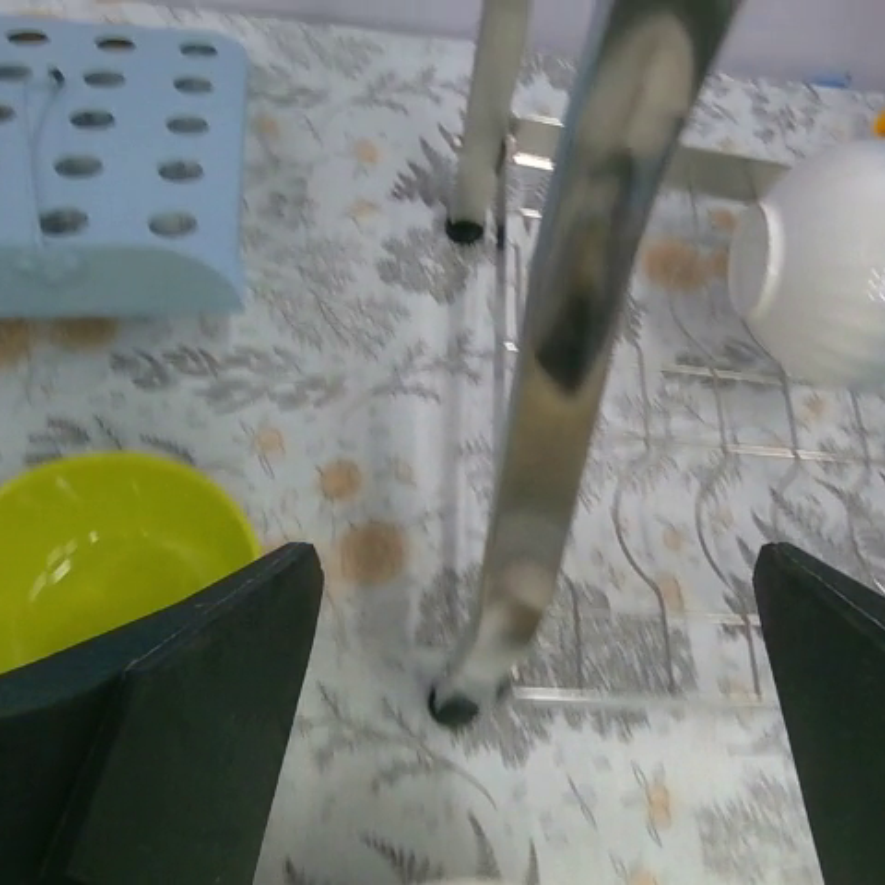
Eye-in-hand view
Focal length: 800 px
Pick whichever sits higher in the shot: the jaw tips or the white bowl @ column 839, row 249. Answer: In the shot, the white bowl @ column 839, row 249 appears higher than the jaw tips.
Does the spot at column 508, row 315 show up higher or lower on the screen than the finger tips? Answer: The spot at column 508, row 315 is higher in the image.
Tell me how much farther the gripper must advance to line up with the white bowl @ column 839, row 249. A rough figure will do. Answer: The forward offset of the white bowl @ column 839, row 249 from the gripper's fingertips along the gripper's pointing direction is 195 mm.
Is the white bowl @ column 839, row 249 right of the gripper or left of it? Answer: For alignment with the white bowl @ column 839, row 249, the direction of travel is right.
